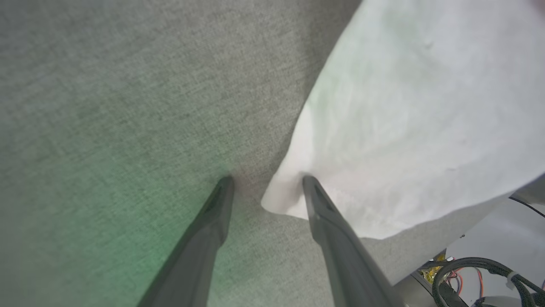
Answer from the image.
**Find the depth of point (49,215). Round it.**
Approx. 9 cm.

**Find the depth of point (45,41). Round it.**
Approx. 8 cm.

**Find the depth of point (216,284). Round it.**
Approx. 12 cm.

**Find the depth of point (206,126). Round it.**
Approx. 10 cm.

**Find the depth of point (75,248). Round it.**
Approx. 10 cm.

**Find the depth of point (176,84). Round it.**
Approx. 9 cm.

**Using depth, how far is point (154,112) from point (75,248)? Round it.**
Approx. 8 cm.

